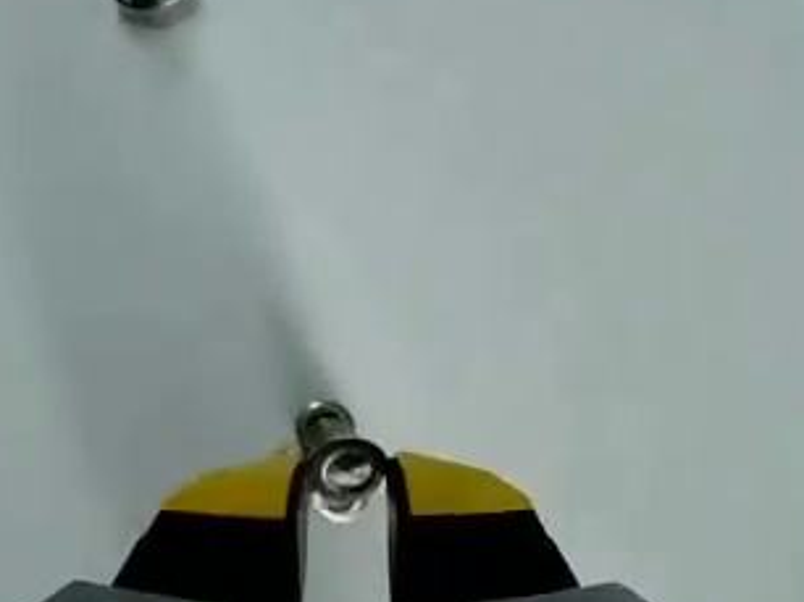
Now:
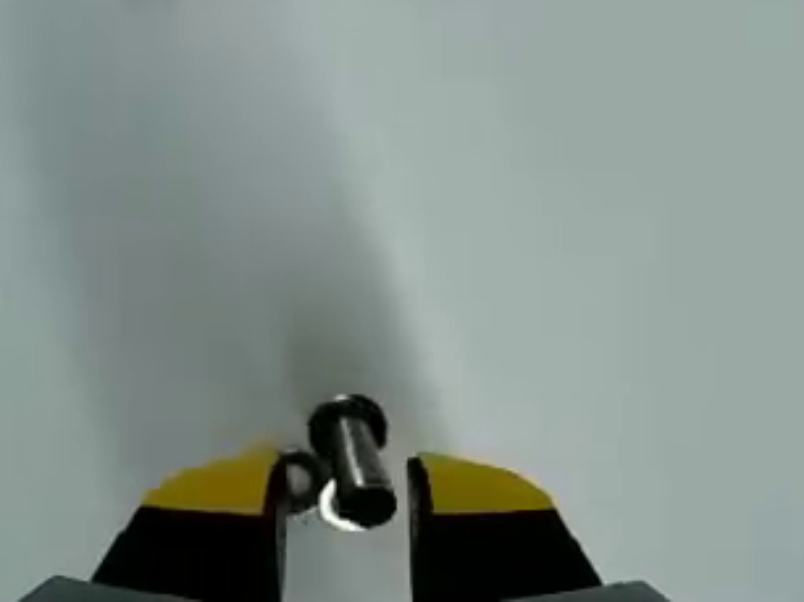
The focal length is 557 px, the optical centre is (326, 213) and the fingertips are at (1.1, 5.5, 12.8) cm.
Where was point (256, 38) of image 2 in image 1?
[256, 131]
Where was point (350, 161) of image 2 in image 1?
[332, 227]
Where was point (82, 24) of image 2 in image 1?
[110, 113]
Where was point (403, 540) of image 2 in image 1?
[380, 539]
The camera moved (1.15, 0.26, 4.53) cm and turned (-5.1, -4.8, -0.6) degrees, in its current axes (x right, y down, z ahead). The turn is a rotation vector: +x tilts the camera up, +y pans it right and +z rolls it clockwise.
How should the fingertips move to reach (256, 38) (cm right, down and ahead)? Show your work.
Same point in image 1: (256, 131)
Lens distortion: small
Without the rotation = (256, 131) rotated by (5.1, 4.8, 0.6) degrees = (303, 80)
Shift in x = 303 - 256 = 47 px
Pixels from centre = 303 - 326 = -23 px
Depth = (focal length * move right - pixels from centre * move ahead) / shift = (557 * 1.15 - (-23) * 4.53) / 47 = (640.55 - (-104.19)) / 47 = 744.74 / 47 = 15.8 cm
Right of the camera ≈ -2.1 cm
Down from the camera ≈ -5.2 cm
Offset = (right, down, depth) - fingertips = (-2.1, -5.2, 15.8) - (1.1, 5.5, 12.8) = (-3.2, -10.7, 3.0) cm
Is that point where the fingertips would close? no
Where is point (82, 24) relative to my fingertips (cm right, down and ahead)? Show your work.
Same point in image 1: (110, 113)
Lens distortion: too large to triangulate
Depth by eye ≈ 15.4 cm
Right of the camera ≈ -7.6 cm
Down from the camera ≈ -5.9 cm
Offset = (right, down, depth) - fingertips = (-7.6, -5.9, 15.4) - (1.1, 5.5, 12.8) = (-8.7, -11.4, 2.6) cm
Is that point where the fingertips would close? no
